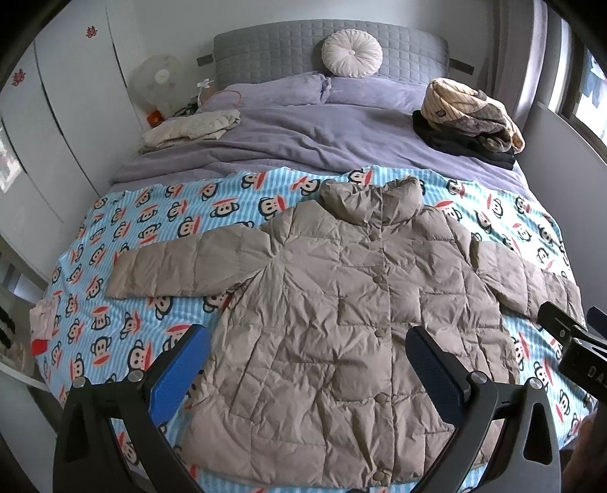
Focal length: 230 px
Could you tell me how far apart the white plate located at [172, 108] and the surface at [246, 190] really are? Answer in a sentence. I don't see a white plate.
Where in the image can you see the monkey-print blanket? [152, 212]
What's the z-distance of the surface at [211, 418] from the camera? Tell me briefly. About 27.4 cm.
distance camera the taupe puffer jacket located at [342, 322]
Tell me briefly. Depth: 36.6 cm.
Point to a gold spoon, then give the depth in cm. I don't see the gold spoon anywhere in the frame.
